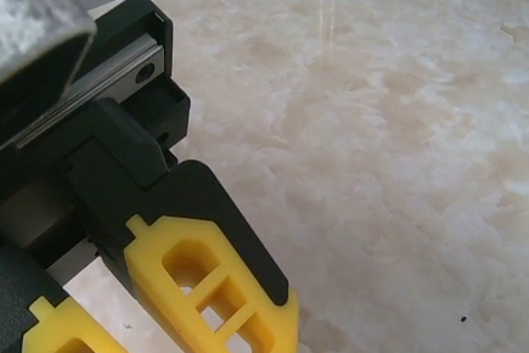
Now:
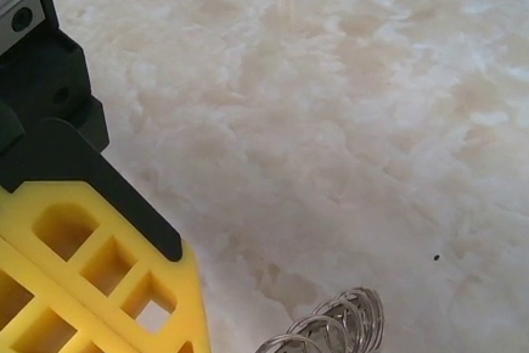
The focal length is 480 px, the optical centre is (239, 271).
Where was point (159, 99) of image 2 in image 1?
[205, 133]
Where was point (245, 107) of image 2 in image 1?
[286, 151]
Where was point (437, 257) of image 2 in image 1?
[464, 319]
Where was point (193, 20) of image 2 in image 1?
[243, 60]
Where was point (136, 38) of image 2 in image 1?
[187, 72]
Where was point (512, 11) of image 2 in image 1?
out of view
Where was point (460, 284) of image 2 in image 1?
[484, 347]
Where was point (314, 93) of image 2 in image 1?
[354, 144]
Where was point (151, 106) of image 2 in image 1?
[196, 140]
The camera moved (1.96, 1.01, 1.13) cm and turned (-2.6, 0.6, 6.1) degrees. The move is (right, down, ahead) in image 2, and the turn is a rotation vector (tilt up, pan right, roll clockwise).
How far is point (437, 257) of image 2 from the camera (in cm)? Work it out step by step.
Same point in image 1: (464, 319)
Lens distortion: small
Without the rotation = (464, 319) rotated by (2.6, -0.6, -6.1) degrees = (460, 273)
Disparity in x = 460 − 437 = 23 px
Pixels from centre = 460 − 239 = 221 px
Depth = (focal length × move right − pixels from centre × move ahead) ÷ disparity = (480 × 1.96 − 221 × 1.13) ÷ 23 = (940.8 − 249.73) ÷ 23 = 691.07 ÷ 23 = 30.0 cm
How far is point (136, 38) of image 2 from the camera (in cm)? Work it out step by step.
Same point in image 1: (187, 72)
Lens distortion: small
Without the rotation = (187, 72) rotated by (2.6, -0.6, -6.1) degrees = (158, 53)
Disparity in x = 158 − 136 = 22 px
Pixels from centre = 158 − 239 = -81 px
Depth = (focal length × move right − pixels from centre × move ahead) ÷ disparity = (480 × 1.96 − (-81) × 1.13) ÷ 22 = (940.8 − (-91.53)) ÷ 22 = 1032.33 ÷ 22 = 46.9 cm
